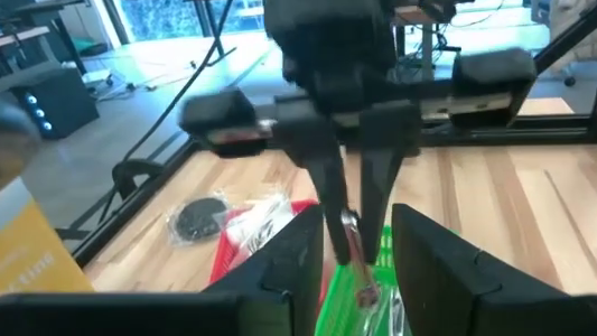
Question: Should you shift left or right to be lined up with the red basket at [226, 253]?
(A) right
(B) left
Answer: B

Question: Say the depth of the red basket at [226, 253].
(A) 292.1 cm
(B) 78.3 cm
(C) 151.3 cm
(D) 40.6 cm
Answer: D

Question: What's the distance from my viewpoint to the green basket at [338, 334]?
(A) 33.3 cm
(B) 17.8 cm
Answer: A

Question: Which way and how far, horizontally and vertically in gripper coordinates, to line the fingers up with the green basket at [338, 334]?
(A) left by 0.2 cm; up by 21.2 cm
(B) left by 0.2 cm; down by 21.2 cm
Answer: B

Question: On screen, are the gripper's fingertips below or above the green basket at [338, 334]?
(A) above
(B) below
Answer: A

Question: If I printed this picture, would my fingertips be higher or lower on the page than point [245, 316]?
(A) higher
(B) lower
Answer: A

